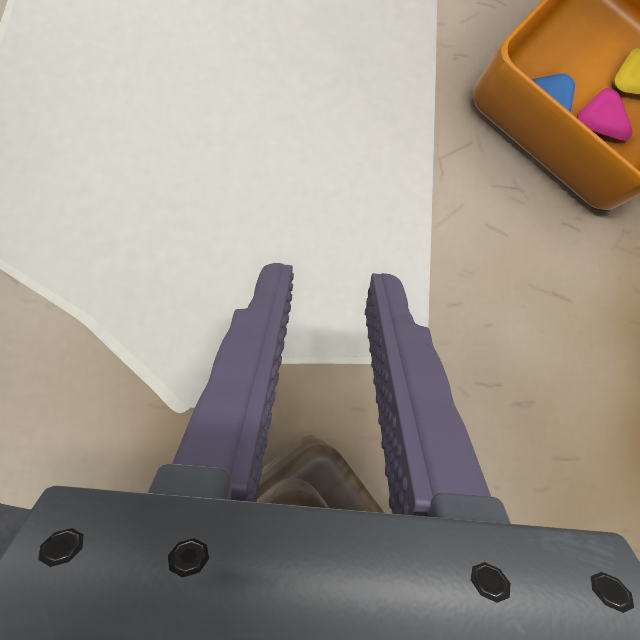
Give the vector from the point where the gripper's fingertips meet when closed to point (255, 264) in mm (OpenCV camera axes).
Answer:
(-38, -18, 70)

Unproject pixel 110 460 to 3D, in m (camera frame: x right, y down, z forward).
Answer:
(-0.101, 0.068, 0.215)

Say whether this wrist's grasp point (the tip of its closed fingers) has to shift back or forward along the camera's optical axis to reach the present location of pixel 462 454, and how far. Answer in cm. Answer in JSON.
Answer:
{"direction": "back", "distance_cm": 8.1}

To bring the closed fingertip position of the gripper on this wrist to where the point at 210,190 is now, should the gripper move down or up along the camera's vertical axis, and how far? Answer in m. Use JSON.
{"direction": "up", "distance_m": 0.059}

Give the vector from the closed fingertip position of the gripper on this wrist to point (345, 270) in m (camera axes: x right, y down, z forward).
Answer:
(0.010, -0.015, 0.075)

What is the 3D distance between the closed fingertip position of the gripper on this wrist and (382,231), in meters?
0.094

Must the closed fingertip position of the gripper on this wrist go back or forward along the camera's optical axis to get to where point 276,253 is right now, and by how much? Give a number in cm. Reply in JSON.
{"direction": "forward", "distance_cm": 7.2}

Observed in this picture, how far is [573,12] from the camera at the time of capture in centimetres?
28.4

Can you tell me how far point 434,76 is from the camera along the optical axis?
268mm

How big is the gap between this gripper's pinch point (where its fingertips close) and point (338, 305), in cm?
7.1

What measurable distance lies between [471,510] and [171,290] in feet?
0.633

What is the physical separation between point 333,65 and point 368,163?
2.52 inches

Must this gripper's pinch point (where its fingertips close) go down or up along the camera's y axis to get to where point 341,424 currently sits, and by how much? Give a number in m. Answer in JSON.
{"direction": "down", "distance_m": 0.065}

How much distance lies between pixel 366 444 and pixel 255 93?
0.668ft

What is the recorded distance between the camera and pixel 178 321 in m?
0.229

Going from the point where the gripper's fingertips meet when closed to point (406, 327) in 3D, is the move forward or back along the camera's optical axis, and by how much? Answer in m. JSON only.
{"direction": "back", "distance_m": 0.040}

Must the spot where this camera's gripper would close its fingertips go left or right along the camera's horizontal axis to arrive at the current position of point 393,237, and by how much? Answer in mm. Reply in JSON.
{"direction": "right", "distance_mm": 37}

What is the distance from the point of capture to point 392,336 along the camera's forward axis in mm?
125

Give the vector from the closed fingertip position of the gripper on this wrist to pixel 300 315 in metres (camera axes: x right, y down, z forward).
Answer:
(-0.014, 0.009, 0.068)

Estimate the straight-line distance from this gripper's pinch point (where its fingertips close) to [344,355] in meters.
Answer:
0.074
